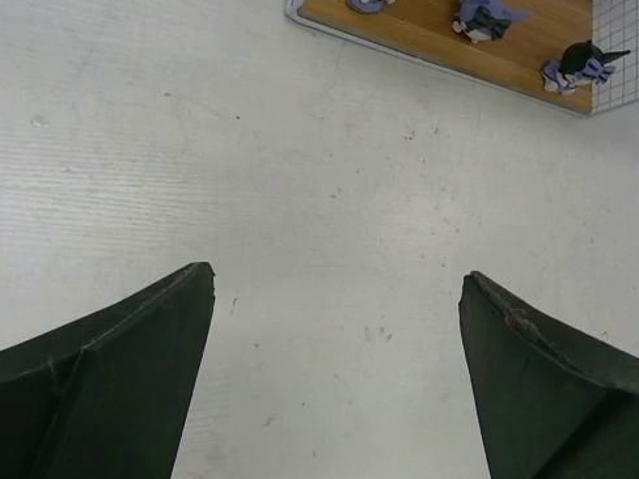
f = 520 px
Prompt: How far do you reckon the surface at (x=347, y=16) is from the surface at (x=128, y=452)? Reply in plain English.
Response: From the surface at (x=347, y=16) to the surface at (x=128, y=452) it is 32.5 centimetres.

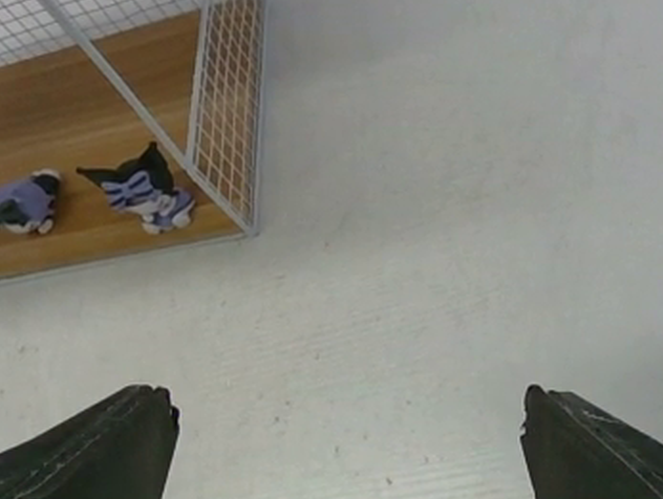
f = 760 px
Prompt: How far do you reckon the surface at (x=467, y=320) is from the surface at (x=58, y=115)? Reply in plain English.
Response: From the surface at (x=467, y=320) to the surface at (x=58, y=115) it is 33.9 centimetres.

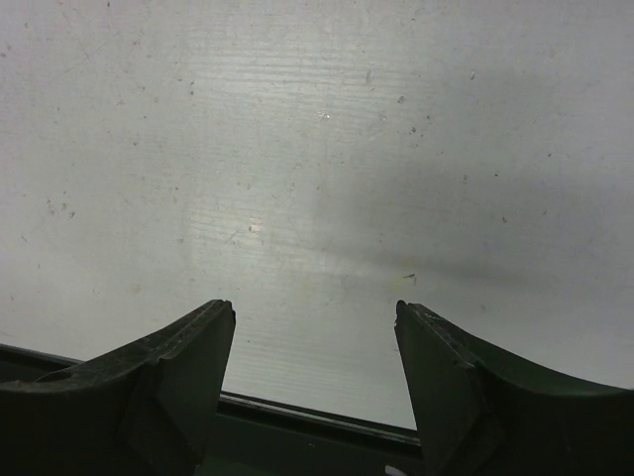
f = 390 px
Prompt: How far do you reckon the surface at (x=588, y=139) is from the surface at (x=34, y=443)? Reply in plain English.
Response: From the surface at (x=588, y=139) to the surface at (x=34, y=443) it is 24.5 centimetres.

